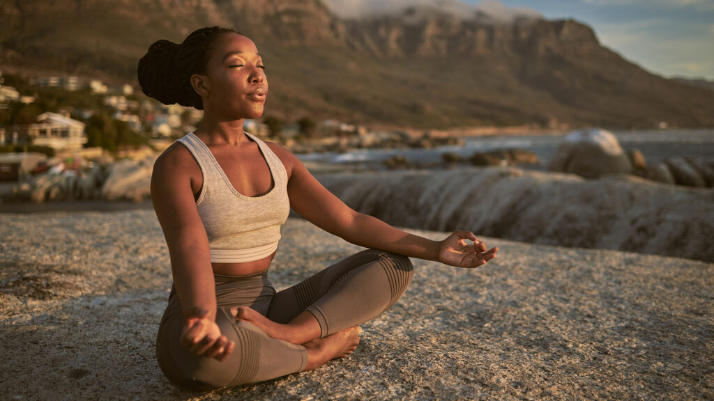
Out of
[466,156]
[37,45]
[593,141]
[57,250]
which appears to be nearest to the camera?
[57,250]

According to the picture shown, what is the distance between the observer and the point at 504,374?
212 cm

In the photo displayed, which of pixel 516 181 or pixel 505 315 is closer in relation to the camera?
pixel 505 315

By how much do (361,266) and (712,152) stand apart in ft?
162

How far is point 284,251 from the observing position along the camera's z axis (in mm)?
5391

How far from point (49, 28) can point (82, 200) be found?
7590cm

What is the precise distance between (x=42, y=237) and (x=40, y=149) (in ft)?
80.2

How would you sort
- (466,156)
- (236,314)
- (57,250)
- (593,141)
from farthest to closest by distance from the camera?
(466,156)
(593,141)
(57,250)
(236,314)

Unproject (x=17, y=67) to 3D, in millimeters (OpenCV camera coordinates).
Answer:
(-42708, -16776, 57000)

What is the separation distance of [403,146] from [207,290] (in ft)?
193

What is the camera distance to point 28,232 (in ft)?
19.3

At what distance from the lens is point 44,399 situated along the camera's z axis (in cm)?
189

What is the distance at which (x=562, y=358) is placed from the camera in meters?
2.41

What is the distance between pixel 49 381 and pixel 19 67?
234 ft

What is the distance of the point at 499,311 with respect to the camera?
3277 mm

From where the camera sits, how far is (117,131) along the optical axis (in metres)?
33.8

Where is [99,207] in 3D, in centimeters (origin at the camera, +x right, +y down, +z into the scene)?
(-785, 20, 1383)

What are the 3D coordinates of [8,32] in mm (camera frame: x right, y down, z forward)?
(-41888, -20252, 54562)

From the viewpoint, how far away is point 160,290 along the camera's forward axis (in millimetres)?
3906

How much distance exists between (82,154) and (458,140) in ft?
169

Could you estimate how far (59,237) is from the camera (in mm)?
5605

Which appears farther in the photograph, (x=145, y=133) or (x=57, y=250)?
(x=145, y=133)
